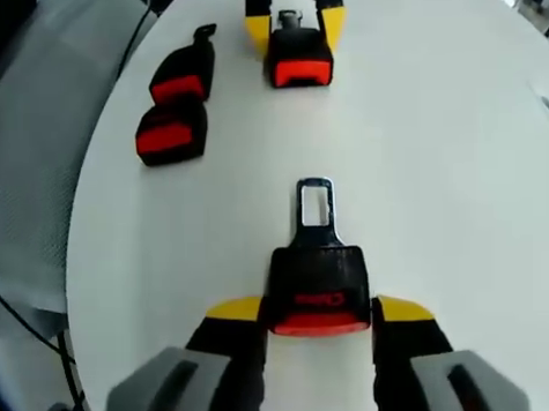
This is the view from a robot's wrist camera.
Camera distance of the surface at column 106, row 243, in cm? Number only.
15.4
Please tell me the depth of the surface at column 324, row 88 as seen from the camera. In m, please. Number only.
0.184
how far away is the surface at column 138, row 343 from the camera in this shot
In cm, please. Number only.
12.7
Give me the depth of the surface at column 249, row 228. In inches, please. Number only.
5.8
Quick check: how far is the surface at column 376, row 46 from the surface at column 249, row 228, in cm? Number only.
22.6
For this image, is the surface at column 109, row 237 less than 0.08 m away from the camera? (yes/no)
No
